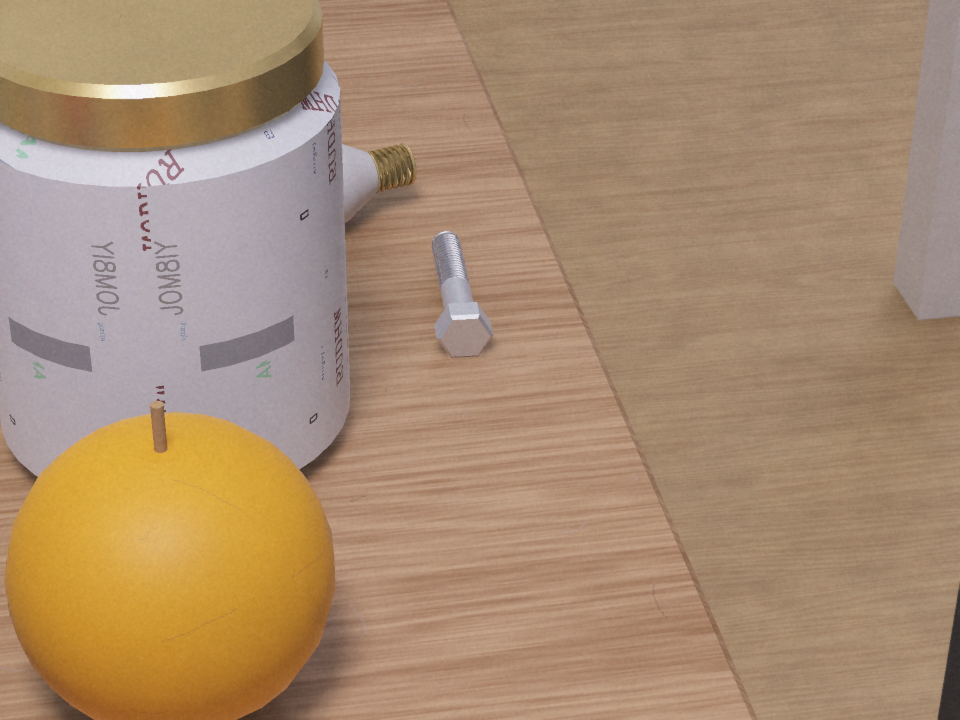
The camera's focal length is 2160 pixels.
Is the bolt at x=460, y=310 less than 1m out from the lens? Yes or no?
=> Yes.
So how far away from us is the jar at x=170, y=221 in this picture?
=> Roughly 0.44m.
What's the depth of the spot at pixel x=825, y=401 in this frame?
=> Roughly 2.14m.
